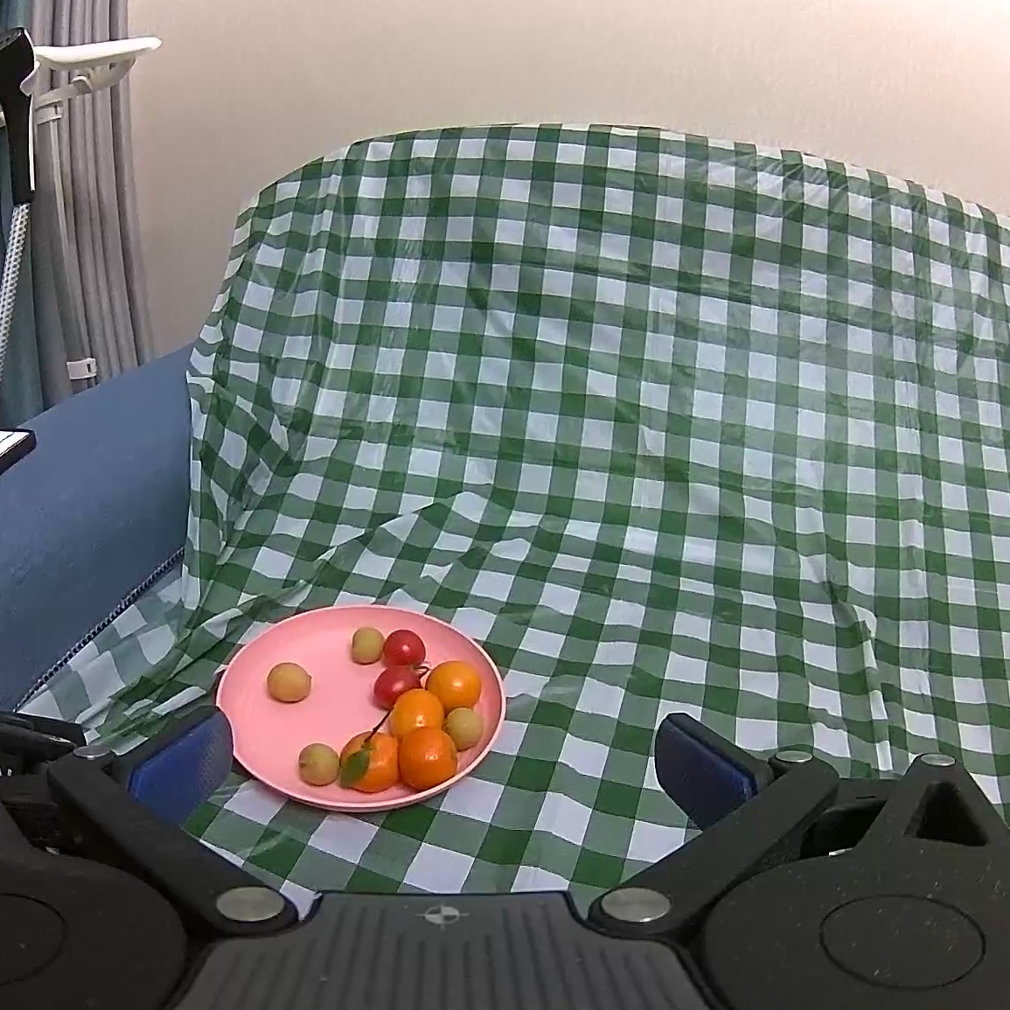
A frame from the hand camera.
> which way should the pink plate at pixel (x=268, y=731) move sideways to be horizontally centered in the image? one word please.
right
> Going by the image alone, is the pink plate at pixel (x=268, y=731) on the right or the left of the orange at pixel (x=429, y=750)?
left
> With fingers that open to 7.2 cm, is the orange at pixel (x=429, y=750) too wide for the gripper to close around it? (yes/no)
no
